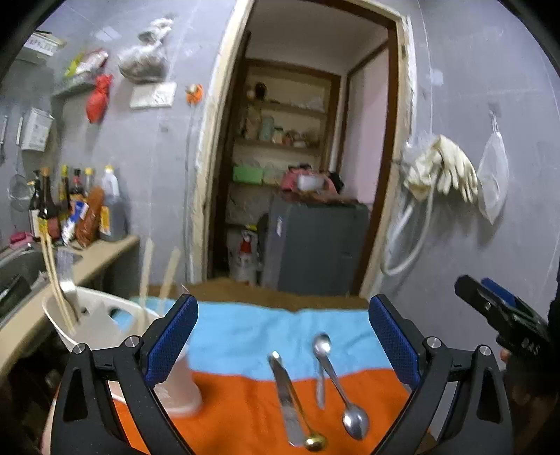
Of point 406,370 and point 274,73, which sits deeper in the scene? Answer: point 274,73
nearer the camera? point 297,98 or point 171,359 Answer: point 171,359
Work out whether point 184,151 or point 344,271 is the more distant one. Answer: point 344,271
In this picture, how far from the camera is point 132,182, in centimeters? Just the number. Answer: 59.9
